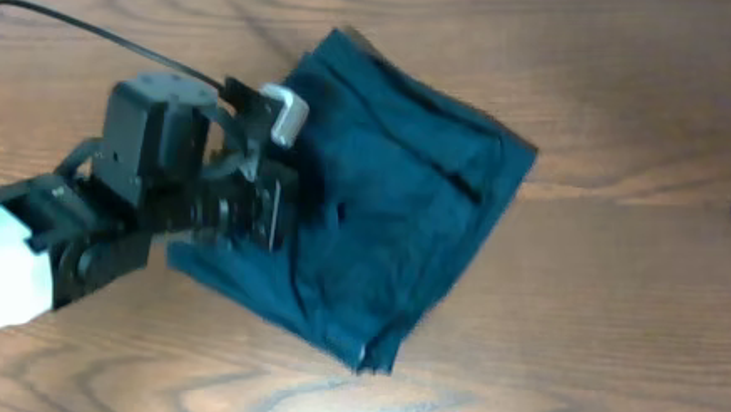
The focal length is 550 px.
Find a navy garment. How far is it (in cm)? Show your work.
Pixel: (408, 161)
Edges: (274, 322), (430, 88)
Apparent size = sqrt((430 - 274)^2 + (322 - 88)^2) = 281 px
Real size: about 27.5 cm
Distance from the camera = focal length * real size / apparent size = 550 * 27.5 / 281 = 53.8 cm
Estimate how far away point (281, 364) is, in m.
0.53
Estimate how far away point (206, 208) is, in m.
0.43
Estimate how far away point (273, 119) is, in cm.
44.6
